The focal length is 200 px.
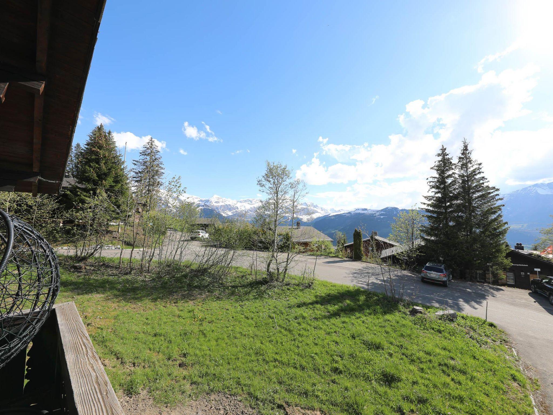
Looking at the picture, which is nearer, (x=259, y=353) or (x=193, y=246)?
(x=259, y=353)

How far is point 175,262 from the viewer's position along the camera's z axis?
1160 centimetres

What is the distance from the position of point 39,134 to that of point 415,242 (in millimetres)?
24777

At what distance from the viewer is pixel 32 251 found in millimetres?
1417

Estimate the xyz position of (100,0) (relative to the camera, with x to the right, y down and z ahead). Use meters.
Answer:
(-1.15, -1.35, 1.34)

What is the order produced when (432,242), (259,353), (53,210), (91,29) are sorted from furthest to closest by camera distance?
(432,242) > (53,210) > (259,353) > (91,29)

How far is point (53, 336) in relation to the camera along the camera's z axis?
2133 mm

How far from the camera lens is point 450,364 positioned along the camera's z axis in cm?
478

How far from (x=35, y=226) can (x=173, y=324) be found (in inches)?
410

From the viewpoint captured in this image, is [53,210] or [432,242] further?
[432,242]

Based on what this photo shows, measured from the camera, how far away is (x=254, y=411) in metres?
3.23

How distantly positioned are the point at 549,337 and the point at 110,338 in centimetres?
1328

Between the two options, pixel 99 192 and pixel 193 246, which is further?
pixel 193 246

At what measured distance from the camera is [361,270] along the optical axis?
16609 millimetres

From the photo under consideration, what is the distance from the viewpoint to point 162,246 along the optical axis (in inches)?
465

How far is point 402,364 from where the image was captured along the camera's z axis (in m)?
4.68

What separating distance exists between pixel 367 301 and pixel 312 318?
3.28 metres

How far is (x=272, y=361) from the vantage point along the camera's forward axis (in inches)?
177

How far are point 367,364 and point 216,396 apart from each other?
3264 millimetres

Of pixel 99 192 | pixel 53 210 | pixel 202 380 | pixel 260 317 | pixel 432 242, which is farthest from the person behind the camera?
pixel 432 242

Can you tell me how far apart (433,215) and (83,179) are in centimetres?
3117

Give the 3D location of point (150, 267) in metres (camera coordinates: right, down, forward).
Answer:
(-7.03, 3.37, 11.43)

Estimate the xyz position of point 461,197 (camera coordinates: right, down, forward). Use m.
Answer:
(15.93, -0.82, 17.61)
